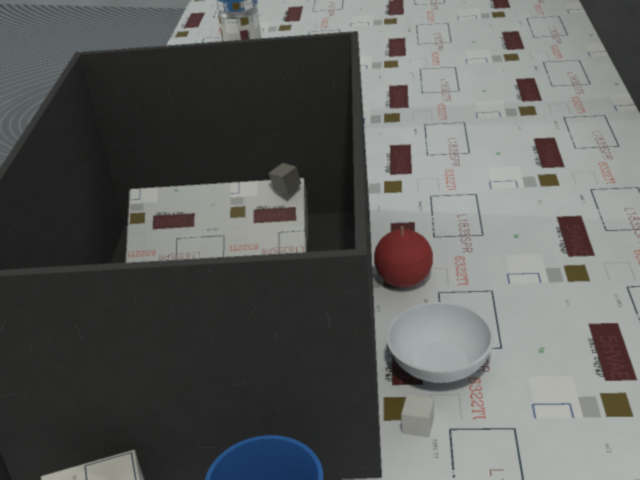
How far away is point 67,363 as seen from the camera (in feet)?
2.076

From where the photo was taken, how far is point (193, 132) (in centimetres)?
96.4

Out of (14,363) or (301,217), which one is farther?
(301,217)

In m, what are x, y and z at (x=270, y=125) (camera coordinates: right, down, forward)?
(-0.055, -0.126, 0.957)

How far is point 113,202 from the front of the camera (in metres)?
0.999

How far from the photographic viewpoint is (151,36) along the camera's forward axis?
413.5 cm

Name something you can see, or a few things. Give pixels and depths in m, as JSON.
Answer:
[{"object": "box", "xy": [216, 221], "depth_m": 0.913}, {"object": "bowl", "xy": [440, 341], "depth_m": 0.817}]

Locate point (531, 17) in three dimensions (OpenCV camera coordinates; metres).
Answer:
(0.360, -0.379, 1.479)

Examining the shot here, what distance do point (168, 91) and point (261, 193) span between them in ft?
0.496

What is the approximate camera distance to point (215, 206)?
0.920 metres

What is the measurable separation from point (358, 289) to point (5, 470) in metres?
0.338

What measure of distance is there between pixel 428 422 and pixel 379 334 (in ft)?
0.460

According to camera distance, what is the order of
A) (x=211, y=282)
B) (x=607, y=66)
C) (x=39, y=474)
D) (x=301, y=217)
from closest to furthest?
(x=211, y=282) < (x=39, y=474) < (x=301, y=217) < (x=607, y=66)

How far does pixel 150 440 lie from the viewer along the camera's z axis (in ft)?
2.221

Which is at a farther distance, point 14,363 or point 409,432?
point 409,432

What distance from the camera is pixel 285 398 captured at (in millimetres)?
648

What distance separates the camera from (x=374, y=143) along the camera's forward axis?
115.8cm

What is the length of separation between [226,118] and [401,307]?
28.5cm
